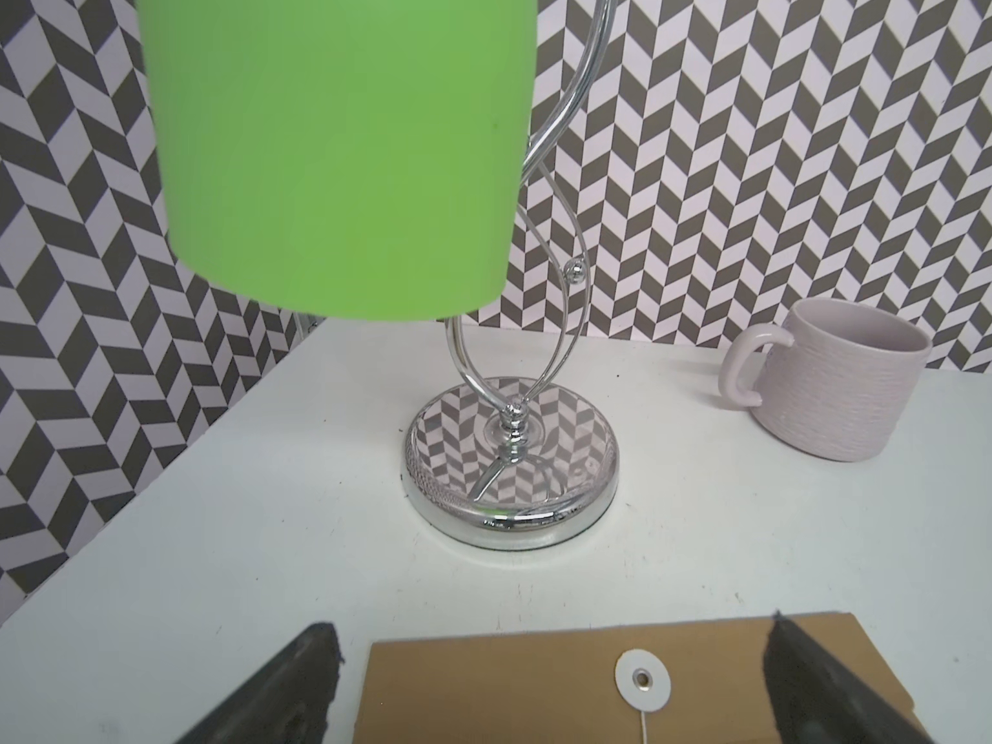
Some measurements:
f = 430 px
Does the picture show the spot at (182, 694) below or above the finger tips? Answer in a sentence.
In the picture, the spot at (182, 694) is below the finger tips.

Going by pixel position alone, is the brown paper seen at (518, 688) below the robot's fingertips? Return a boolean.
True.

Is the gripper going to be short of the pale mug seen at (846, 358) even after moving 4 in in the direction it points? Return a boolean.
True

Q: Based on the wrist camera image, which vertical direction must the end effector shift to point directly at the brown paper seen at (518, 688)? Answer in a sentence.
Nudge it down.

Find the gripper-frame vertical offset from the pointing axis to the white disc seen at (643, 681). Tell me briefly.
5 in down relative to the gripper axis.

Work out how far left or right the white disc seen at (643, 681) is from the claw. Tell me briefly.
2 in right, more or less.

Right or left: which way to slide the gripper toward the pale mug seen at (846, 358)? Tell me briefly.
From what I can see, right.

